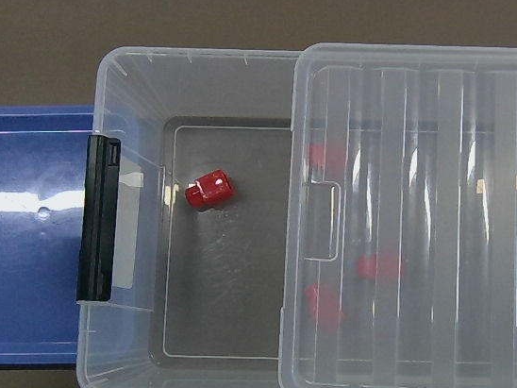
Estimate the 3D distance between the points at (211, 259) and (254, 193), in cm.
10.4
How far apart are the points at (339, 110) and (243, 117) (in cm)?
22.3
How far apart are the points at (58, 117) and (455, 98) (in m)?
0.52
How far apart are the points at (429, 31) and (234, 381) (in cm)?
54.1
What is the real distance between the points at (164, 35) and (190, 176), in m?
0.20
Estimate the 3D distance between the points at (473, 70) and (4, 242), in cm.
63.4
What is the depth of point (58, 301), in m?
0.84
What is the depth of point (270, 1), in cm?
89.3
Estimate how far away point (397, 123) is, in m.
0.70
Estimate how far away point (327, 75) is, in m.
0.70
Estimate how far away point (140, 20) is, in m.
0.89
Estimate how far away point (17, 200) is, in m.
0.85
